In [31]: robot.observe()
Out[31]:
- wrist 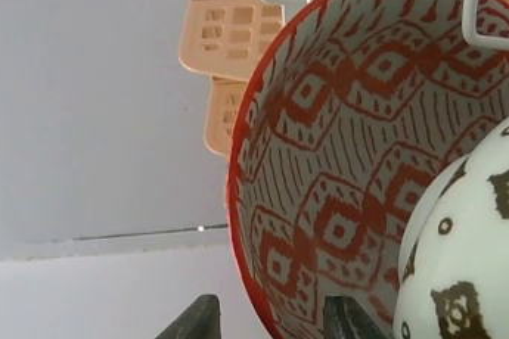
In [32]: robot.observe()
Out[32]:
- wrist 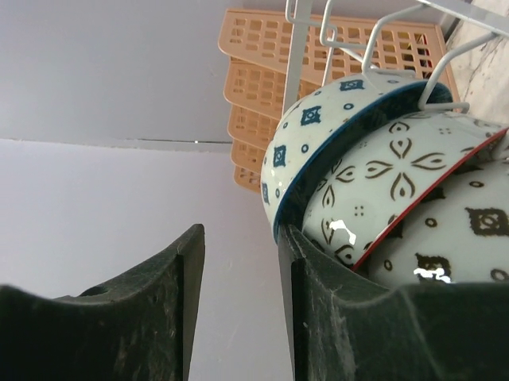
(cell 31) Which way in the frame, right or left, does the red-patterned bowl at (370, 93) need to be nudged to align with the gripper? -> Left.
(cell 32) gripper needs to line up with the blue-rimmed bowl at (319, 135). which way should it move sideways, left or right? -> Right.
